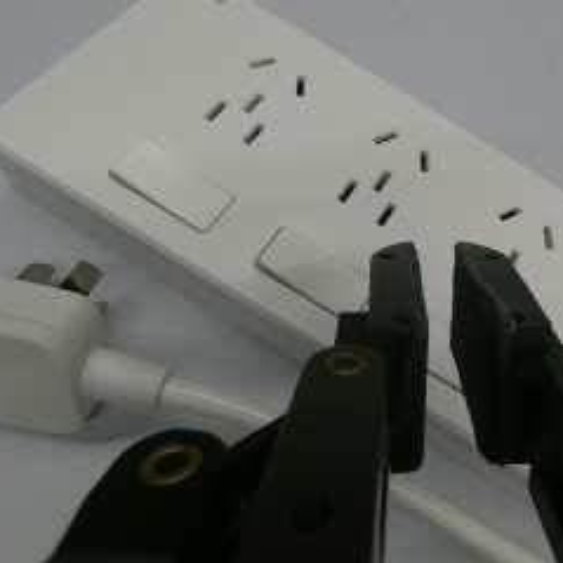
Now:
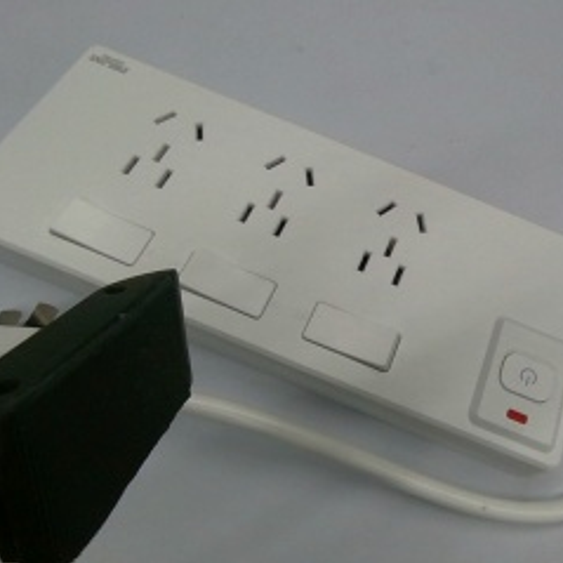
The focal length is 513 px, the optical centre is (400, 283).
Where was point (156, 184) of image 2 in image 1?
[244, 139]
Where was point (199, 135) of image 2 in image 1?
[299, 90]
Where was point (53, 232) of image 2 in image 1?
[113, 175]
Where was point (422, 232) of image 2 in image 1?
[549, 248]
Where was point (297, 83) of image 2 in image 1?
[403, 55]
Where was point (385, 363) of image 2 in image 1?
hidden
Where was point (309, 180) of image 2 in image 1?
[423, 165]
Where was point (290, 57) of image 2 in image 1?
[398, 25]
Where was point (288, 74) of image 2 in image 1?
[394, 43]
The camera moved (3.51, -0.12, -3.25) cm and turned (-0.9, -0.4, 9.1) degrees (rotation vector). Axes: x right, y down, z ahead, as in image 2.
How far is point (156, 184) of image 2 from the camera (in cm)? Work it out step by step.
Match in image 1: (244, 139)
Lens distortion: small
With the camera's turn undone = (244, 139) rotated by (0.9, 0.4, -9.1) degrees = (226, 157)
Parallax in x = 226 - 156 = 70 px
Pixels from centre = 226 - 400 = -174 px
Depth = (focal length × move right - pixels from centre × move ahead) / parallax = (513 × 3.51 - (-174) × (-3.25)) / 70 = (1800.63 - 565.5) / 70 = 1235.13 / 70 = 17.6 cm
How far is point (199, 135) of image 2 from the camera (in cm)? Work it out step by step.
Match in image 1: (299, 90)
Lens distortion: small
With the camera's turn undone = (299, 90) rotated by (0.9, 0.4, -9.1) degrees = (272, 99)
Parallax in x = 272 - 199 = 73 px
Pixels from centre = 272 - 400 = -128 px
Depth = (focal length × move right - pixels from centre × move ahead) / parallax = (513 × 3.51 - (-128) × (-3.25)) / 73 = (1800.63 - 416) / 73 = 1384.63 / 73 = 19.0 cm
